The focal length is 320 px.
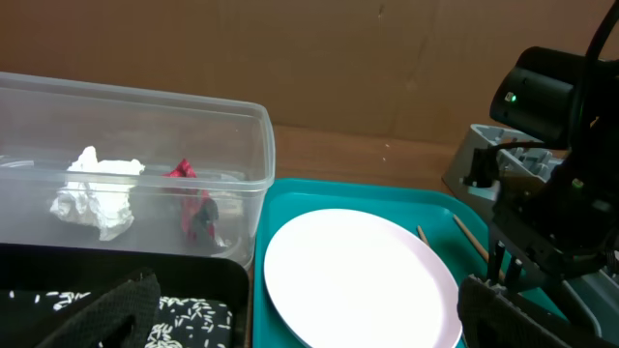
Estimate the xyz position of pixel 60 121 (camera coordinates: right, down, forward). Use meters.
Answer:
(-0.290, -0.062, 0.360)

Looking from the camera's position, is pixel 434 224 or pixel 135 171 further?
pixel 434 224

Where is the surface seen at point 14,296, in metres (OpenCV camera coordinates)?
(-0.223, 0.091, 0.234)

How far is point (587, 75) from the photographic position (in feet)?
0.649

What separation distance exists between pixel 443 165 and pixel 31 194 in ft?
1.949

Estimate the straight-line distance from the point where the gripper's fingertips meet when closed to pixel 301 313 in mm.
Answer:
184

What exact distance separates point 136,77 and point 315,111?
324 millimetres

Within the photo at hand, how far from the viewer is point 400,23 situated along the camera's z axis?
0.552 m

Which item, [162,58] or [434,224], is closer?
[434,224]

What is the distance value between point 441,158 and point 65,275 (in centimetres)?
61.1

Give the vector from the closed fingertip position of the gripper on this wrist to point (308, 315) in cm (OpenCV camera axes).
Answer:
(-0.2, 8.4, 16.7)

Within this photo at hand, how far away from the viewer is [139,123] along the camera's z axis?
0.376 meters

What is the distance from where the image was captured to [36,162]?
37.1 centimetres

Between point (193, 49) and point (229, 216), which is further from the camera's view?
point (193, 49)

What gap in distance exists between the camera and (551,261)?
9.23 inches

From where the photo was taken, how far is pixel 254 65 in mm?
555

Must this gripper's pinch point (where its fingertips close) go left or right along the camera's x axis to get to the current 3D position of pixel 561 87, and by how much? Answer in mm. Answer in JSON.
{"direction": "right", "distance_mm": 169}

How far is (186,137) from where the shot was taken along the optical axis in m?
0.394

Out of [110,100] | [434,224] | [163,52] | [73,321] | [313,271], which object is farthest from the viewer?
[163,52]

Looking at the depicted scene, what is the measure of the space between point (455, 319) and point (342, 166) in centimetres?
29.6

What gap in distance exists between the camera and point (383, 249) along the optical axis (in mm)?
345

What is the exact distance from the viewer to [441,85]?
2.044 ft

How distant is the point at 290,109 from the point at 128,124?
30.1 centimetres

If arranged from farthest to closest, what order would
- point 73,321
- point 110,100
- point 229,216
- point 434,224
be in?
point 434,224 → point 110,100 → point 229,216 → point 73,321

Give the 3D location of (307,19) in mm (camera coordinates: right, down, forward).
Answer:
(-7, -262, 527)

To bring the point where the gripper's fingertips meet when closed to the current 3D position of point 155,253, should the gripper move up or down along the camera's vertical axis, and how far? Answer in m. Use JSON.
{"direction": "down", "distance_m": 0.027}
